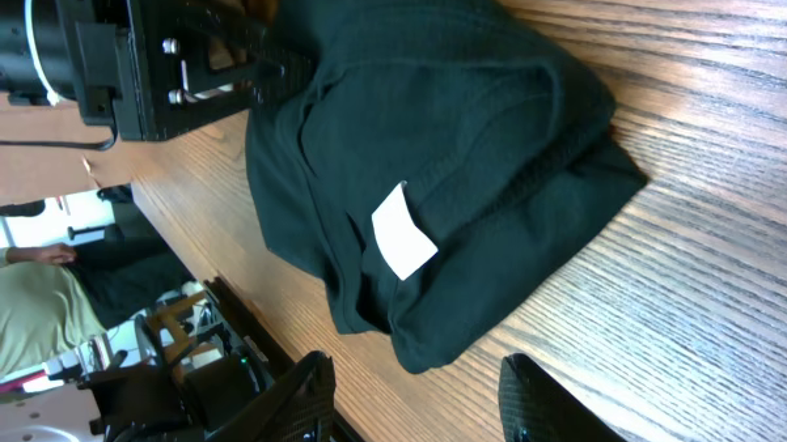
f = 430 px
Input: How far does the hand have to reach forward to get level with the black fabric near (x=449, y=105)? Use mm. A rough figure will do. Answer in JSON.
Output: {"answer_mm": 123}
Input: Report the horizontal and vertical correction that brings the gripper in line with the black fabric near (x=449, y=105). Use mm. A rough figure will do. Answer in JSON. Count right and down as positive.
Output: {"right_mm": 15, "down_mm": -39}
